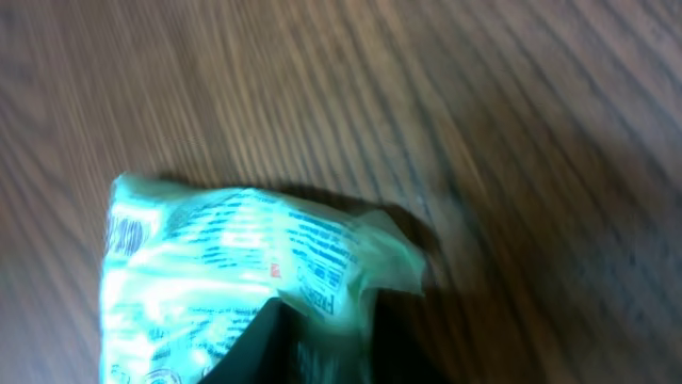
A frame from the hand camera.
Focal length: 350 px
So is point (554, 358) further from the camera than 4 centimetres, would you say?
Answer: yes
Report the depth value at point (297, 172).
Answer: about 11.5 centimetres
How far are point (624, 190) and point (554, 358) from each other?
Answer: about 4.6 centimetres
